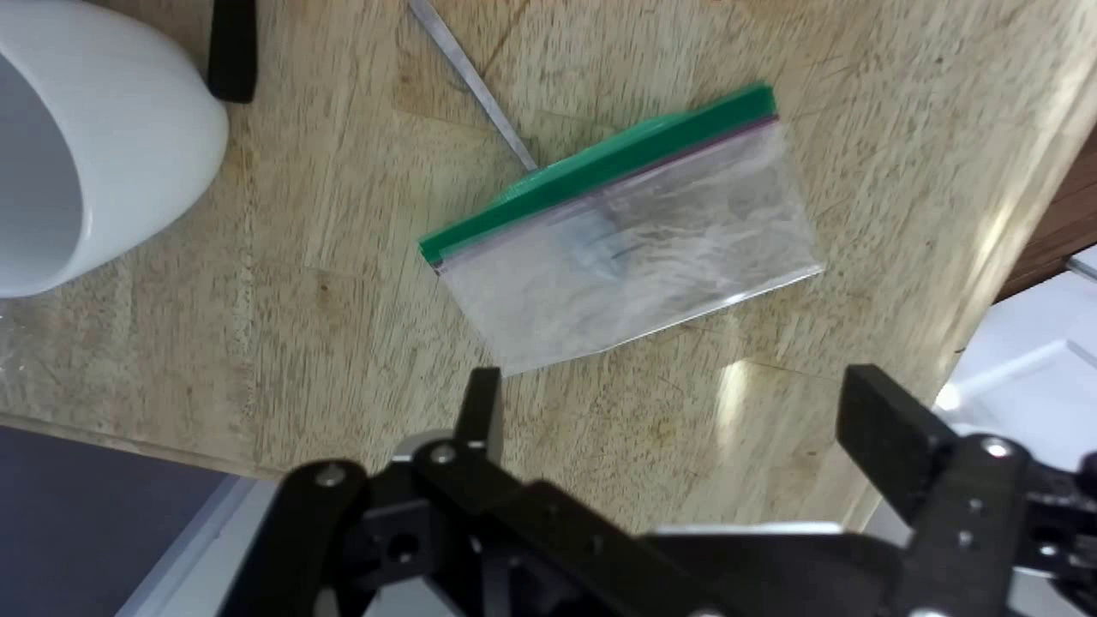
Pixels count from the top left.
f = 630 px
Prompt: How wide does the bag seen at 652,265 measure? Answer in centimetres. Number only.
Response: 9.5

Prompt: Figure out the length of the bag seen at 652,265. Answer in centimetres. Number only.
Response: 16.6

Prompt: Need the farther of the bare handle seen at 476,86 and the table seen at 334,344 from the camera.
Response: table

